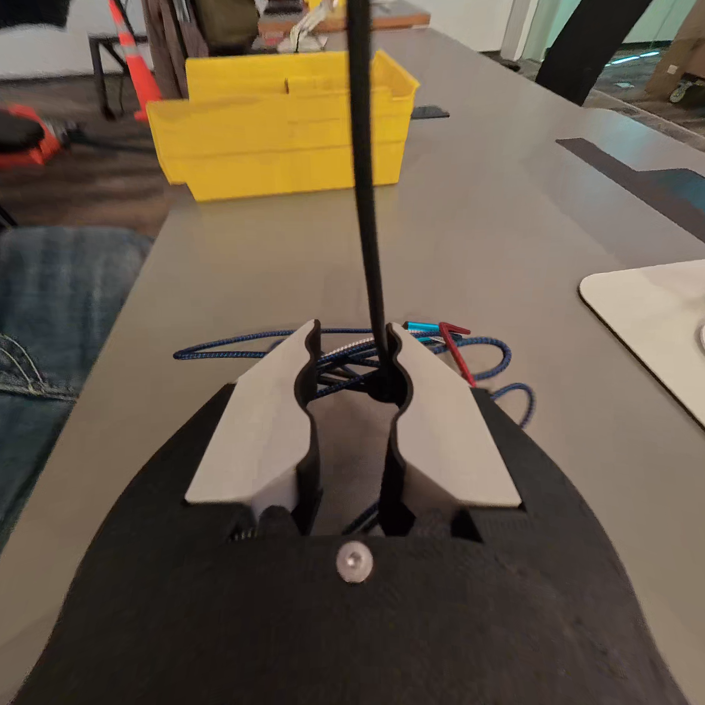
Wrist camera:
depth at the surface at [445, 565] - 0.05 metres
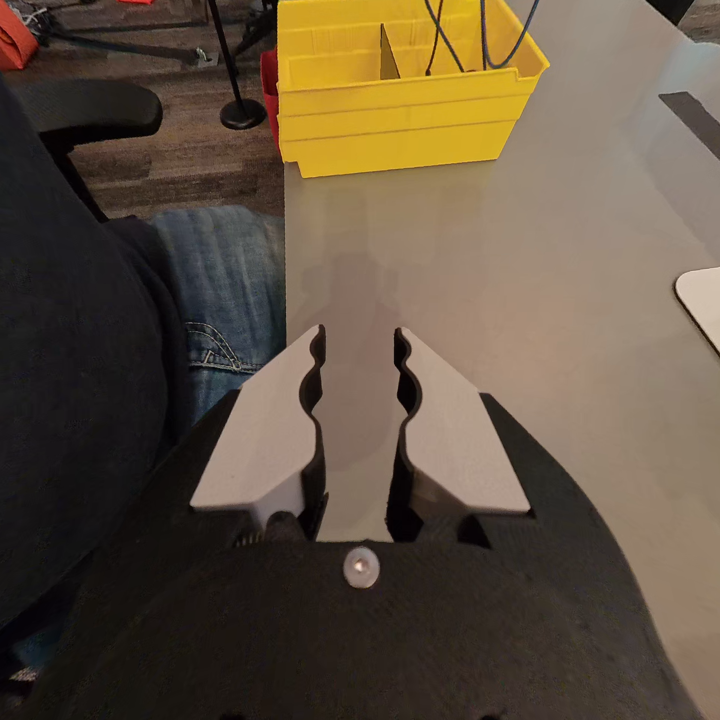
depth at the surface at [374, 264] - 0.34 metres
